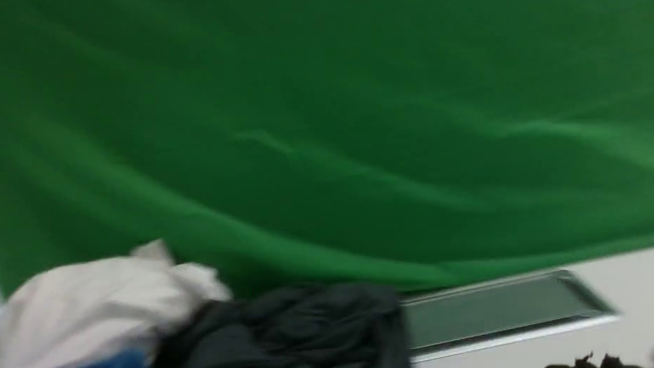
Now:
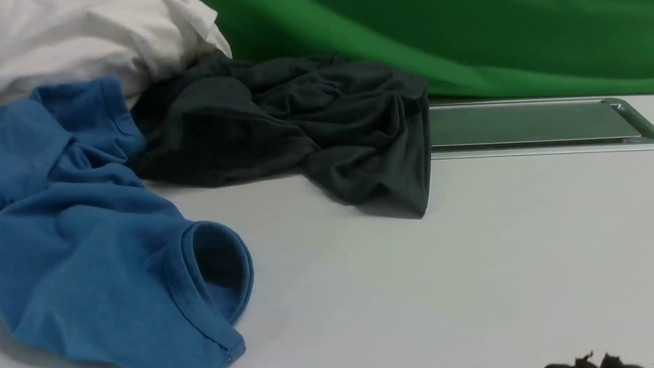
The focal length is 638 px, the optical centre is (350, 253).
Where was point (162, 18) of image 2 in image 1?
[168, 287]
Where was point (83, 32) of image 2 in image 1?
[104, 317]
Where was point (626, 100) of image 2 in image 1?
[573, 270]
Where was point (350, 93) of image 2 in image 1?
[335, 318]
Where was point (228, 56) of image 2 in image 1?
[227, 300]
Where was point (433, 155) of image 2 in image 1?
[417, 358]
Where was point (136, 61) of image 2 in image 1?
[151, 329]
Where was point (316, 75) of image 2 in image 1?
[302, 308]
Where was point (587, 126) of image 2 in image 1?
[543, 304]
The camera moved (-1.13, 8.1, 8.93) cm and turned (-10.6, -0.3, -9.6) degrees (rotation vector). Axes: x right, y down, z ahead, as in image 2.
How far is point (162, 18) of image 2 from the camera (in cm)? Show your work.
In image 1: (168, 287)
Lens distortion: small
Without the rotation = (168, 287) rotated by (10.6, 0.3, 9.6) degrees = (176, 138)
Shift in y = 138 - 18 = 120 px
Pixels from centre = 138 - 253 = -115 px
Depth = (focal length * move down - pixels from centre * move ahead) / shift = (638 * 8.1 - (-115) * 8.93) / 120 = (5167.8 - (-1026.95)) / 120 = 6194.75 / 120 = 51.6 cm
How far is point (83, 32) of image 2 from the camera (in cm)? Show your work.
In image 1: (104, 317)
Lens distortion: small
Without the rotation = (104, 317) rotated by (10.6, 0.3, 9.6) degrees = (109, 157)
Shift in y = 157 - 32 = 125 px
Pixels from centre = 157 - 253 = -96 px
Depth = (focal length * move down - pixels from centre * move ahead) / shift = (638 * 8.1 - (-96) * 8.93) / 125 = (5167.8 - (-857.28)) / 125 = 6025.08 / 125 = 48.2 cm
